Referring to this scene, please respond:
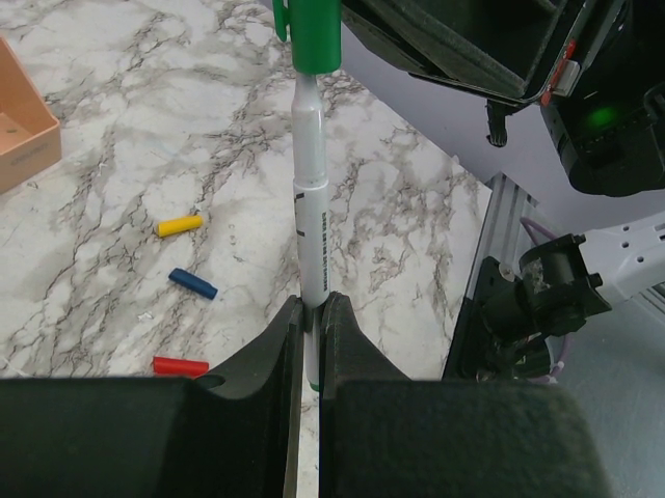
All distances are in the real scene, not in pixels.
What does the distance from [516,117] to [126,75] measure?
54.4cm

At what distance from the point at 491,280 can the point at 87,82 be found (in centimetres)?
52.5

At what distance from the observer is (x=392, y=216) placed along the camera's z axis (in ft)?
1.73

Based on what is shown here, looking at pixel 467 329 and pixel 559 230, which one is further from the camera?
pixel 559 230

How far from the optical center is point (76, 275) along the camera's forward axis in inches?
12.38

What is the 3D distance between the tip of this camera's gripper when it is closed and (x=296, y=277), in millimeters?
264

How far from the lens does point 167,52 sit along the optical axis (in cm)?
47.7

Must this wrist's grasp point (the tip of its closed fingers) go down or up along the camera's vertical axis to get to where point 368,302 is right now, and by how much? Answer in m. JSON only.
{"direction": "down", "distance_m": 0.033}

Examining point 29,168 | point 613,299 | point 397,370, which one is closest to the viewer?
point 397,370

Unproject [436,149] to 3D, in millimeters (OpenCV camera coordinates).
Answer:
(162, -169, 657)

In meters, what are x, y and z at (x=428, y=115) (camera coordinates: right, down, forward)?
(0.153, -0.231, 0.675)

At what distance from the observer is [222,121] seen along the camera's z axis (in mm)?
465

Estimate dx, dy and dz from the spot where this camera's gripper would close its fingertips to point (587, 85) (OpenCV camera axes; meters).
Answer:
(0.140, -0.108, 0.065)

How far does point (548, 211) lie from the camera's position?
716 mm

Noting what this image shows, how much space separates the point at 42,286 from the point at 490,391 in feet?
1.16

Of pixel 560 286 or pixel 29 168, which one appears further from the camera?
pixel 560 286

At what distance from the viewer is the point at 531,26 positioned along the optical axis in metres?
0.12

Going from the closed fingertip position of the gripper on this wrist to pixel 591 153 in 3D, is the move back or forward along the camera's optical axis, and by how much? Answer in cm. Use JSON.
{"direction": "forward", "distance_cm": 7.3}

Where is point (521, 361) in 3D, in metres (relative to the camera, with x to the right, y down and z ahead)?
(0.232, 0.135, 0.508)

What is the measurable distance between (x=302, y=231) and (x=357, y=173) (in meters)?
0.43

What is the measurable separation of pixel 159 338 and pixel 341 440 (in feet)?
1.07

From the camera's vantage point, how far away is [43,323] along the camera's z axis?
28.9cm

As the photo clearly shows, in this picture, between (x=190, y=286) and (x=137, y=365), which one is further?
(x=190, y=286)

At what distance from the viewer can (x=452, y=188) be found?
2.047 feet

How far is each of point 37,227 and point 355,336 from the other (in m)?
0.33

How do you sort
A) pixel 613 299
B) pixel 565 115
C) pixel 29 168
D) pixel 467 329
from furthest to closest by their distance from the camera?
pixel 467 329
pixel 613 299
pixel 29 168
pixel 565 115

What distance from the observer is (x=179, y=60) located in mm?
479
